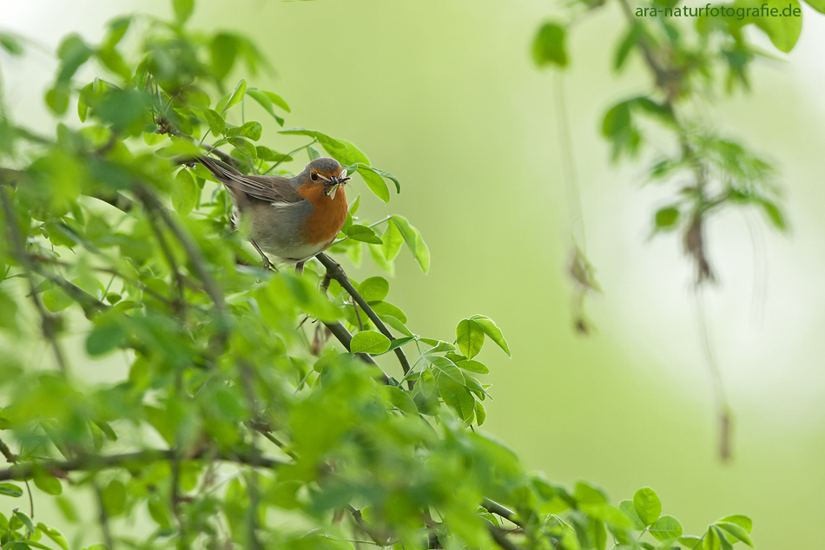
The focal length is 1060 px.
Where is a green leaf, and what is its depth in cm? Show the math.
Pixel: (333, 146)
Opposite edges: (280, 130), (369, 162)
Size in pixels = √((369 - 280)² + (162 - 130)²) = 95 px
Physical size ≈ 6.2 cm
Distance from the camera = focal length · physical size / size in pixels = 1060 · 6.2 / 95 = 69.2 cm
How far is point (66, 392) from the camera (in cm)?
47.1
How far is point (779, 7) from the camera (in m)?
0.601
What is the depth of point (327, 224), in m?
0.965
